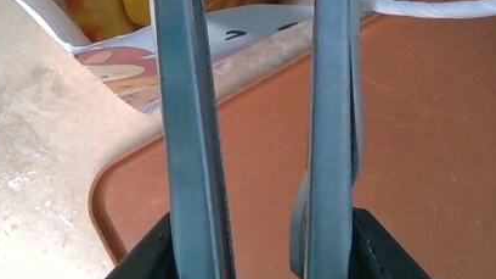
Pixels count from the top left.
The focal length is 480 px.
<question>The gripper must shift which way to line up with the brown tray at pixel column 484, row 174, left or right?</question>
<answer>Right.</answer>
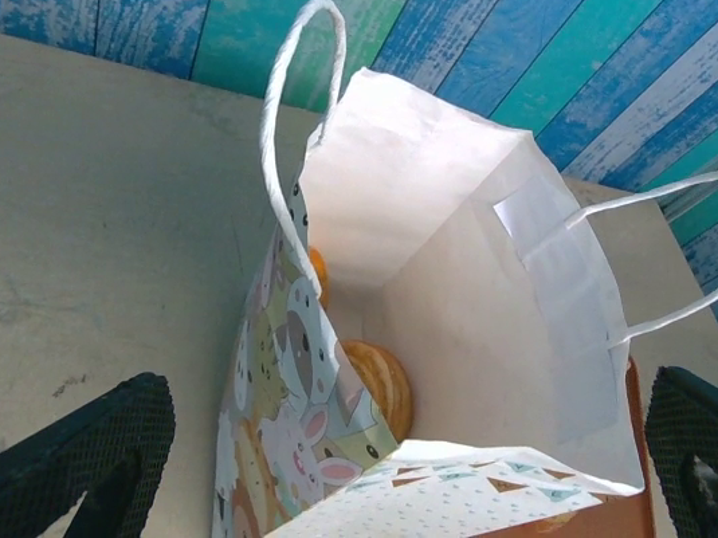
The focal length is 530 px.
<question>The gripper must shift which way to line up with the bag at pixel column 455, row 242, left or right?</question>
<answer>Right.</answer>
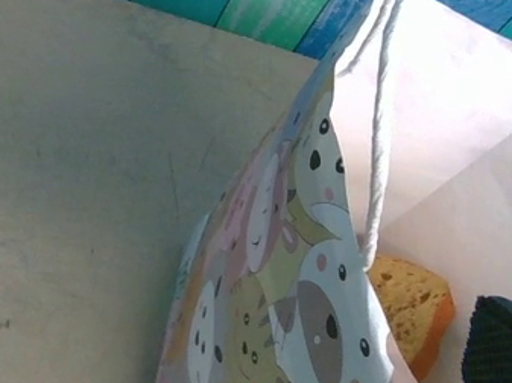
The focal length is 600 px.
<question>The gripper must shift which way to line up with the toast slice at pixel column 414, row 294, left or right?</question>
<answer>Right.</answer>
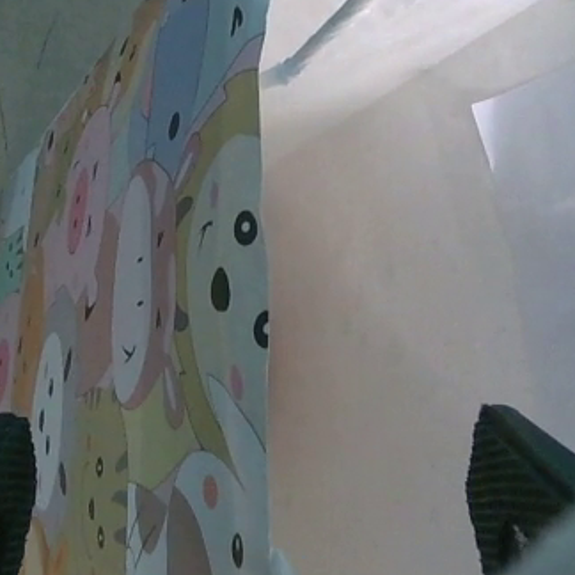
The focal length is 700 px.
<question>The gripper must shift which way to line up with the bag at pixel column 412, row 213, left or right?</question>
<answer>Right.</answer>
